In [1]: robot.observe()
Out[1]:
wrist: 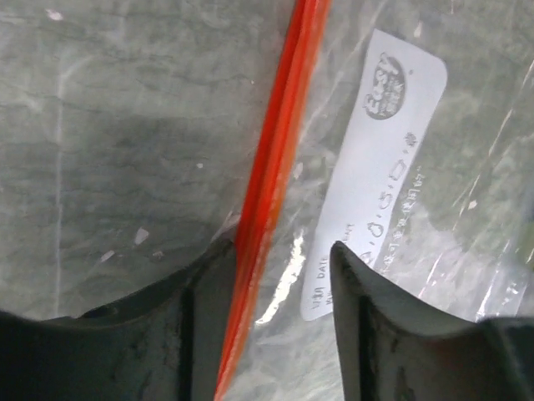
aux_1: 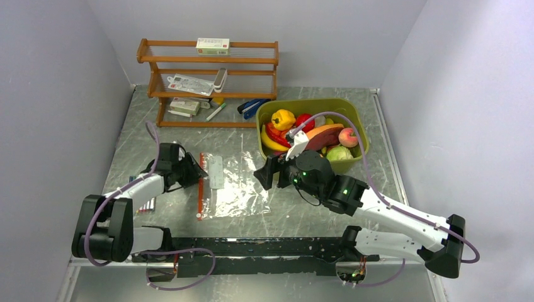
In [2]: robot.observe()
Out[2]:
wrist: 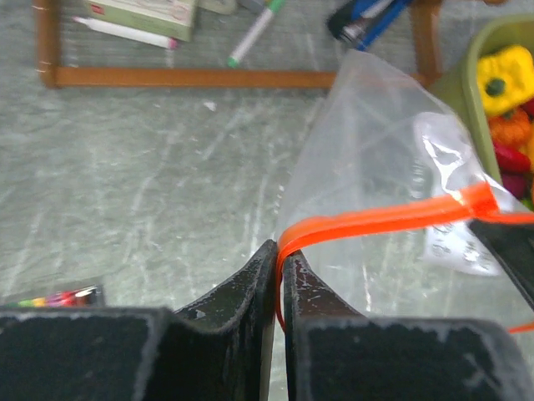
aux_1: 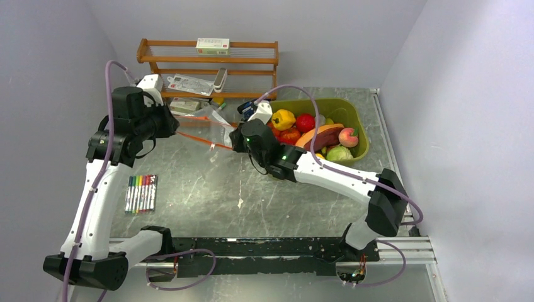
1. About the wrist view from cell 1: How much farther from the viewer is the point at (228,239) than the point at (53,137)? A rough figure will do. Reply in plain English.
The distance from the camera to the point at (228,239) exceeds that to the point at (53,137) by 4 centimetres.
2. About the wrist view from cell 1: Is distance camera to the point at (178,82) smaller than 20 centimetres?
yes
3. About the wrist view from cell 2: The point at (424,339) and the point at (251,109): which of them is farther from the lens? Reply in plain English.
For the point at (424,339) versus the point at (251,109), the deeper object is the point at (251,109).
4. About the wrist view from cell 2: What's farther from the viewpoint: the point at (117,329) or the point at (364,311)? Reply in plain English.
Between the point at (364,311) and the point at (117,329), the one that lies farther from the camera is the point at (364,311).
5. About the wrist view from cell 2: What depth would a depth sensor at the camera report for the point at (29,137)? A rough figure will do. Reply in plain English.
The camera is separated from the point at (29,137) by 42 centimetres.
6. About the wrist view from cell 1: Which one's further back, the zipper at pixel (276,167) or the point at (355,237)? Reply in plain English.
As for the zipper at pixel (276,167) and the point at (355,237), the farther away is the point at (355,237).
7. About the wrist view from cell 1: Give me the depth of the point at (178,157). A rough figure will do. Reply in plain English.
The point at (178,157) appears at a camera distance of 13 centimetres.
